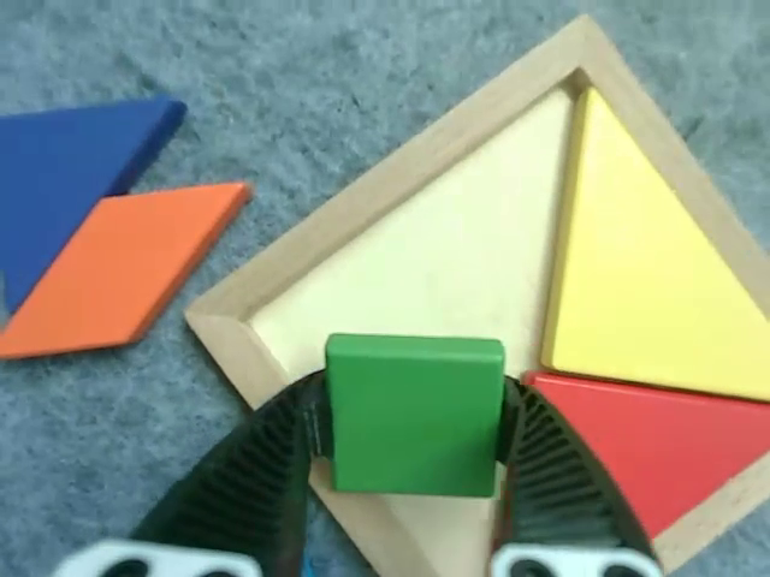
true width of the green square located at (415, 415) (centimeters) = 4
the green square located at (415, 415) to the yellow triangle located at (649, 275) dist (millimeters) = 66
